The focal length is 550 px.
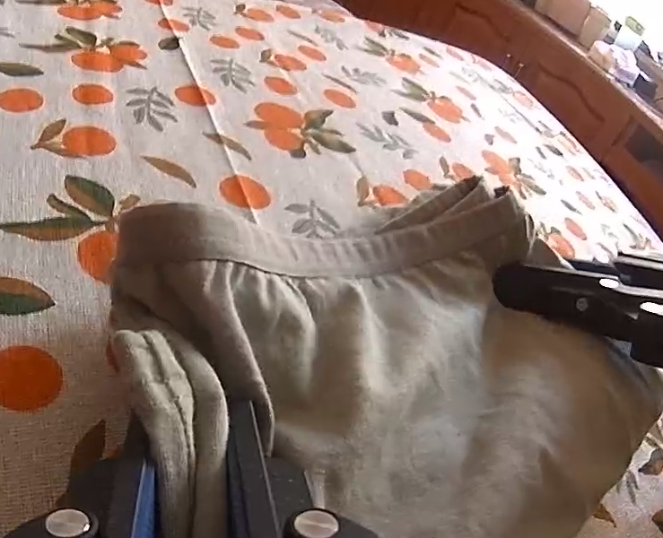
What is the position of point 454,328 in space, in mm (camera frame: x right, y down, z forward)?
(43, 20, 188)

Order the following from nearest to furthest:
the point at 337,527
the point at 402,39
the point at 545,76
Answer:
the point at 337,527 < the point at 402,39 < the point at 545,76

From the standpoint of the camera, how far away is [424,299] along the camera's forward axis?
189mm

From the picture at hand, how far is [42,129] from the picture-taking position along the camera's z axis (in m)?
0.196

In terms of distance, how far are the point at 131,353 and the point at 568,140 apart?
49.8cm

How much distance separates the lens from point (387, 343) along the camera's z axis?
16.8cm

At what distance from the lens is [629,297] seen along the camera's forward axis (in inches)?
7.29

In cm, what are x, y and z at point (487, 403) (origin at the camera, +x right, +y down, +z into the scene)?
(5.3, 4.3, 17.5)

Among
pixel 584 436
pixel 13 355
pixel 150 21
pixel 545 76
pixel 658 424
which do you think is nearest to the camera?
pixel 13 355

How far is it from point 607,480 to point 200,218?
6.39 inches

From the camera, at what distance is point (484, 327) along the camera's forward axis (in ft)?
0.651

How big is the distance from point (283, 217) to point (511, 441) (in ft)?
0.395

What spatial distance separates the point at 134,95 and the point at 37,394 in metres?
0.162

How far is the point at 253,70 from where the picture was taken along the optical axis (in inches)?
11.97

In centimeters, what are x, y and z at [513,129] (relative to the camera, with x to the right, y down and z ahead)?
(15.6, -11.3, 43.6)

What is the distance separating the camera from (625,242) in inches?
15.27

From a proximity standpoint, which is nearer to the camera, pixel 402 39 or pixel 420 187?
pixel 420 187

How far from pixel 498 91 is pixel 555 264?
0.331 meters

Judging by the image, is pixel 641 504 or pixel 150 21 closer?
pixel 641 504

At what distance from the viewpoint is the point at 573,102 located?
4.671ft

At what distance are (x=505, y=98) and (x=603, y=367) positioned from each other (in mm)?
361

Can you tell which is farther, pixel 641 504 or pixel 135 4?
pixel 135 4

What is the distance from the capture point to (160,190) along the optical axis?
0.656 feet
